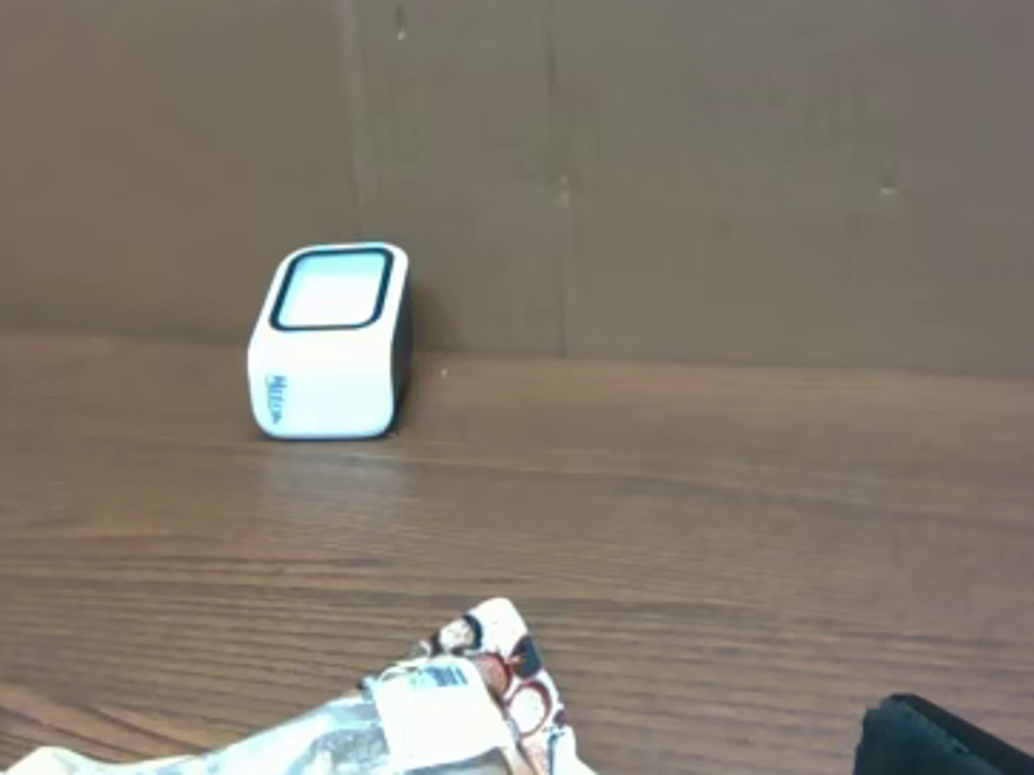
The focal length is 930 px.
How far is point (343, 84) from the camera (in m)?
0.628
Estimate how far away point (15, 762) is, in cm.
35.0
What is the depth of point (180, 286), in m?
0.763
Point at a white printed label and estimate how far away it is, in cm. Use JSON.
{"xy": [440, 713], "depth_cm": 30.9}
